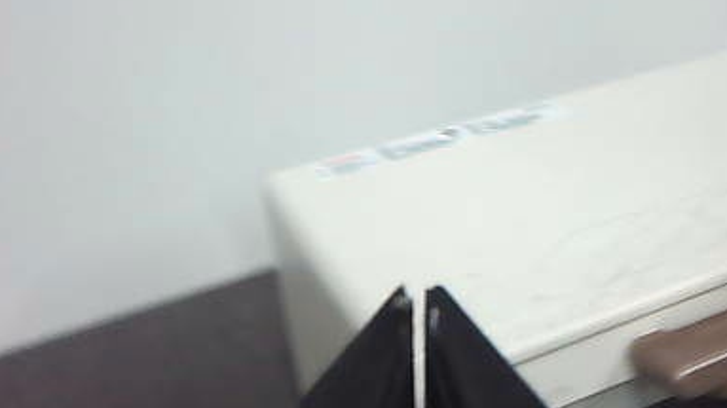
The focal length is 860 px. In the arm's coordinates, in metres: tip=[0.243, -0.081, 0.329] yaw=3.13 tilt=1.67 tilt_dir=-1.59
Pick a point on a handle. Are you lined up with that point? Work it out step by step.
Handle: pixel (699, 357)
Spot straight below the gripper: below the picture
Error right in the picture: about 0.078 m
Error up in the picture: about 0.142 m
Picture right, in the arm's axes = (cos(yaw), sin(yaw)) = (cos(3.13), sin(3.13)) = (-1.000, 0.012)
Picture up, in the arm's axes = (-sin(yaw), cos(yaw)) = (-0.012, -1.000)
Move = error right * picture right + error up * picture up = 0.078 * (-1.000, 0.012) + 0.142 * (-0.012, -1.000) = (-0.080, -0.141) m
New position = tip + move = (0.243, -0.081) + (-0.080, -0.141) = (0.163, -0.222) m
Length of the move = sqrt((-0.080)^2 + (-0.141)^2) = 0.162 m
Lined up (within 0.02 m)? 0.162 >= 0.02, so no
